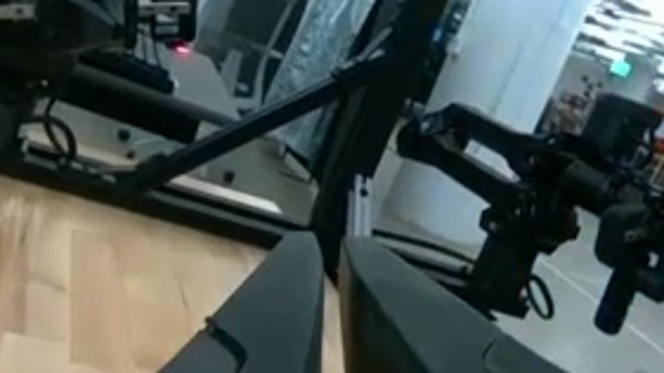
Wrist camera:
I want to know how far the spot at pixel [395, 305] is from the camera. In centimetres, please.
approx. 8.2cm
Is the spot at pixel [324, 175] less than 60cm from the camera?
no
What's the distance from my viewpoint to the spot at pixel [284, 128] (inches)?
approx. 33.4in
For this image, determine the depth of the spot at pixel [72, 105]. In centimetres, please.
approx. 94.1cm
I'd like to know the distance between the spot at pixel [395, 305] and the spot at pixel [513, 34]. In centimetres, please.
approx. 394.7cm
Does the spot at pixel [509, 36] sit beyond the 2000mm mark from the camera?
yes
